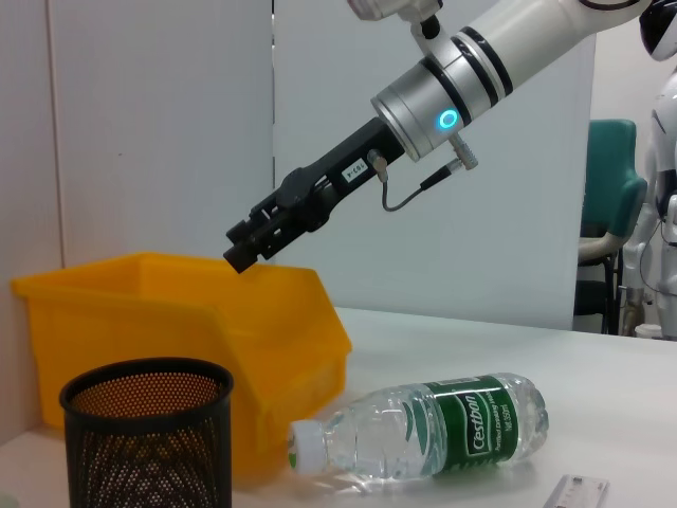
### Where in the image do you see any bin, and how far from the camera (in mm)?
(x=212, y=327), 399 mm

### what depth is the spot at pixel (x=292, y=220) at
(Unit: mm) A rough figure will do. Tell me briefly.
That's 485 mm.

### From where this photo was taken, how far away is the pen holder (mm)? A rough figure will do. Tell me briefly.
286 mm or so.

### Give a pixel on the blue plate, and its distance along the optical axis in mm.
I don't see any blue plate in this image.

